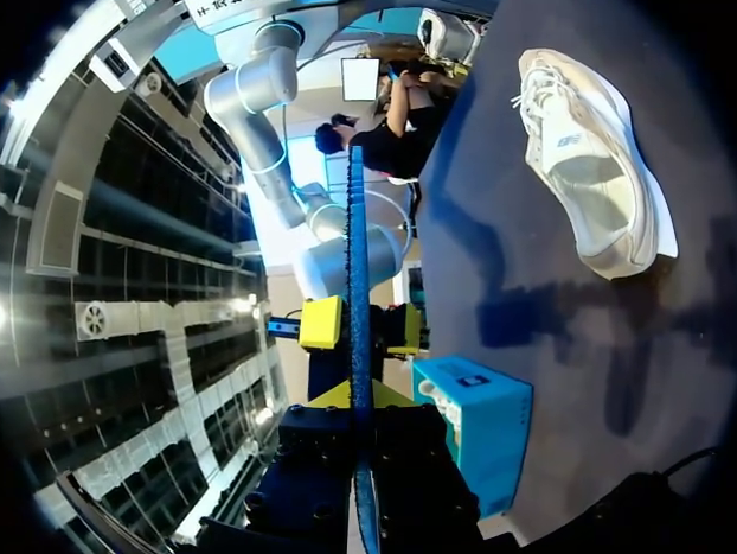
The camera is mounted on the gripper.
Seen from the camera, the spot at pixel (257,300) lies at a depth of 6.58 meters.
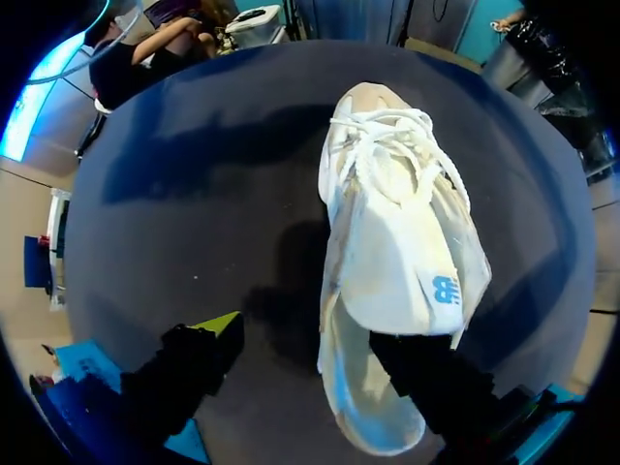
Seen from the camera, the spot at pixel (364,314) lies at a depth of 0.07 meters.
